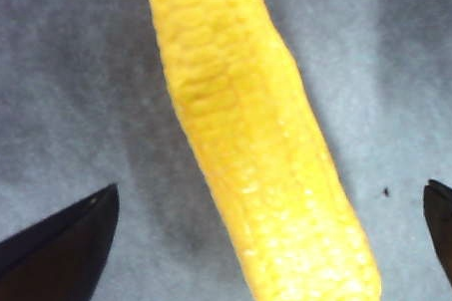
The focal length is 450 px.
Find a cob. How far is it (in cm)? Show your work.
Location: (262, 155)
Endpoints: (202, 170), (317, 123)
Size in the image = sqrt((317 - 202)**2 + (170 - 123)**2) = 124 px
Real size ~ 3.8 cm
Depth = focal length * real size / size in the image = 450 * 3.8 / 124 = 13.8 cm
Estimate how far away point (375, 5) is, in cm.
16.4
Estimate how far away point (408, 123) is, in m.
0.173
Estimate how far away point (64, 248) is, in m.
0.101
